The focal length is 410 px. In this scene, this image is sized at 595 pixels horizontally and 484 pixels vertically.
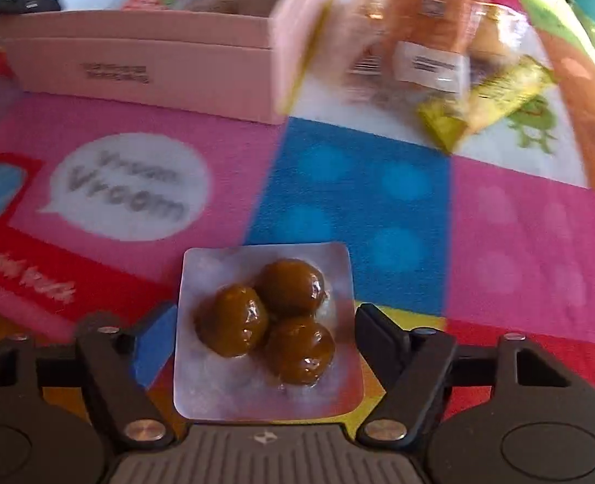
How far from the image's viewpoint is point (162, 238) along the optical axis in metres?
0.184

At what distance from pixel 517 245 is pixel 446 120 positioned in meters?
0.080

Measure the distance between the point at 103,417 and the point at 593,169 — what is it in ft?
0.956

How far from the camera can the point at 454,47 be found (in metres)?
0.192

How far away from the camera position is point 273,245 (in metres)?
0.184

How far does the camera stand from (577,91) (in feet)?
0.854

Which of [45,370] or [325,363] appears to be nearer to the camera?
[45,370]

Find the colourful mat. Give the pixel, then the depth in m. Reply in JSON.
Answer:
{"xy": [369, 184], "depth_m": 0.206}

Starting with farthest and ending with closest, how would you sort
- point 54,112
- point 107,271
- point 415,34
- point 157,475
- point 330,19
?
point 330,19 > point 54,112 > point 415,34 > point 107,271 > point 157,475

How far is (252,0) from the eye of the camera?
0.290 metres

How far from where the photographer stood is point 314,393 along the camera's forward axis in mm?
152

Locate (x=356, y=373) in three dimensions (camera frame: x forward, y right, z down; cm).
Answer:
(15.6, 2.4, 5.3)

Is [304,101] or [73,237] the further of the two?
[304,101]

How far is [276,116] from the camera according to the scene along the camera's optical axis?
21.9cm

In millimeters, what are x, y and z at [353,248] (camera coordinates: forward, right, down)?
(186, 25, 3)

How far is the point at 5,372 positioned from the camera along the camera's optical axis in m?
0.070

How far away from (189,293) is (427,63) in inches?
6.51

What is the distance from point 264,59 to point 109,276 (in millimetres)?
127

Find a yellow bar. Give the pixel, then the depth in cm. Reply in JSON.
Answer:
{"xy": [490, 96], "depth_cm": 22.2}

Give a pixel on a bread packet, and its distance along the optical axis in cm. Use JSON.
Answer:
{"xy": [424, 36], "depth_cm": 19.8}
